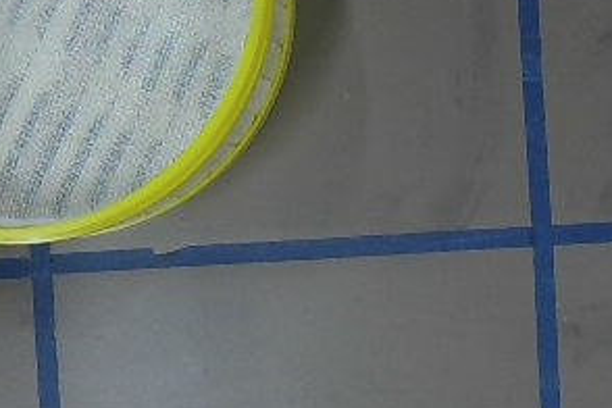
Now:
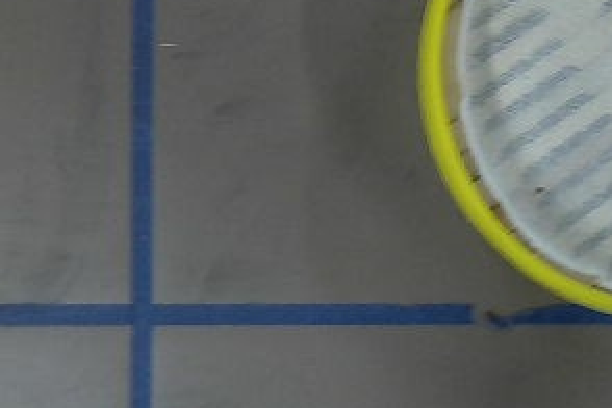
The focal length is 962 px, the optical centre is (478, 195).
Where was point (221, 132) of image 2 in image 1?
[606, 59]
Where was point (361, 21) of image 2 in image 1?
out of view
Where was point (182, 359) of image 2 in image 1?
[583, 275]
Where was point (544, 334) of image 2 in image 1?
out of view
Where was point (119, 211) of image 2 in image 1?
[516, 140]
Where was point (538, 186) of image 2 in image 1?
out of view
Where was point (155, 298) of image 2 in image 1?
[553, 220]
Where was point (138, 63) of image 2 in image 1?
out of view
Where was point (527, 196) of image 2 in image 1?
out of view
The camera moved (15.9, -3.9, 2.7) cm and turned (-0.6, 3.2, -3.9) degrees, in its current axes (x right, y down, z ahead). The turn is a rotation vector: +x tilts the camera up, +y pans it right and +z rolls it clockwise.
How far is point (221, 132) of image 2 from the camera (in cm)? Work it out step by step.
Match in image 1: (606, 59)
Lens distortion: small
With the camera's turn undone = (606, 59) rotated by (0.6, -3.2, 3.9) degrees = (561, 57)
Shift in x = 561 - 221 = 340 px
Pixels from centre = 561 - 478 = 83 px
Depth = (focal length * move right - pixels from centre * move ahead) / shift = (962 * 15.9 - 83 * 2.7) / 340 = (15295.8 - 224.1) / 340 = 15071.7 / 340 = 44.3 cm
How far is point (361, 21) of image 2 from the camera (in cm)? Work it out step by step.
Match in image 1: out of view, so can't triangulate
Estimated depth ≈ 44.8 cm
